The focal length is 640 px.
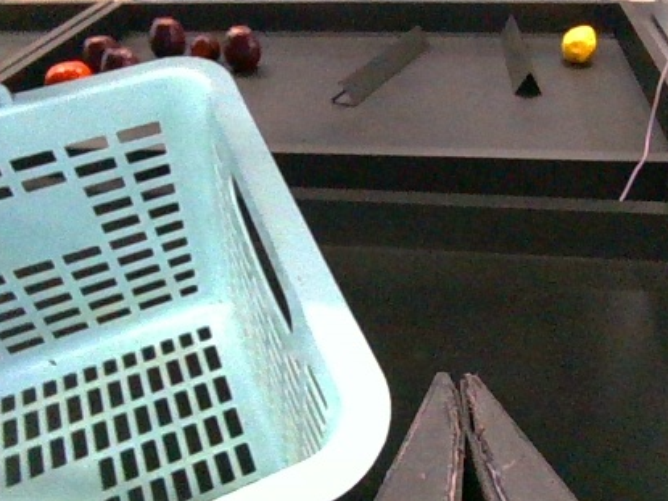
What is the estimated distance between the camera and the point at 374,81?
124.7 cm

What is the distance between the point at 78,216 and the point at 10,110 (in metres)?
0.078

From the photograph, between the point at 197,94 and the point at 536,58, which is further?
the point at 536,58

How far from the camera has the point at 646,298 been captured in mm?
690

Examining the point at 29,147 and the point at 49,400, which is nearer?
the point at 29,147

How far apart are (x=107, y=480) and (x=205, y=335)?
121 millimetres

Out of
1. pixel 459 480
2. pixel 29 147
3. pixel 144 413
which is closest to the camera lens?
pixel 459 480

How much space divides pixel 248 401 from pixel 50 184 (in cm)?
18.9

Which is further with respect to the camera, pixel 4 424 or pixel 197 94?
pixel 4 424

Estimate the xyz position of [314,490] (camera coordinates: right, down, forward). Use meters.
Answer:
(-0.006, 0.079, 0.212)

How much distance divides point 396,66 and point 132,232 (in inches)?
38.05

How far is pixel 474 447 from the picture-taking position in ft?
0.261

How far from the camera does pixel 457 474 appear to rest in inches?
2.98

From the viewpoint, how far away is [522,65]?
1.217 metres

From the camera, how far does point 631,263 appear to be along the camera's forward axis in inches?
29.38

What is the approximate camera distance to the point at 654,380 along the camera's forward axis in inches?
23.35

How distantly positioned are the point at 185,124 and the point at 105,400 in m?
0.202

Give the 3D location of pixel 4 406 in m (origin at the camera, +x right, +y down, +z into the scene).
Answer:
(-0.230, 0.110, 0.474)

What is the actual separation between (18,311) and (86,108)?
0.536 feet

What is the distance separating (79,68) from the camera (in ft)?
4.131

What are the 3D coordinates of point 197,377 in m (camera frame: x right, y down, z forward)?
(-0.097, 0.091, 0.470)

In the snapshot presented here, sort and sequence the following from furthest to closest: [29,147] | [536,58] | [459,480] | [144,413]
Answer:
[536,58]
[144,413]
[29,147]
[459,480]

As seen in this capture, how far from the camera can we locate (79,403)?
0.471 metres
